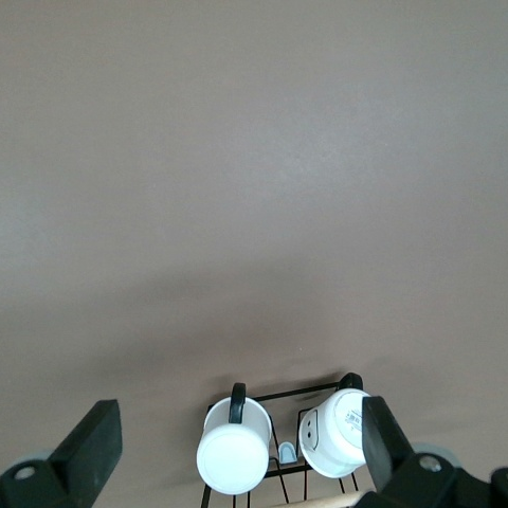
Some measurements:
Question: Measure the sideways offset of the cup at (232, 454) from the jaws.
Answer: left by 1.2 in

Question: Tool tip moves 6 in along its heading. Still short of the cup at (232, 454) afterwards? Reply YES or NO.
Answer: YES

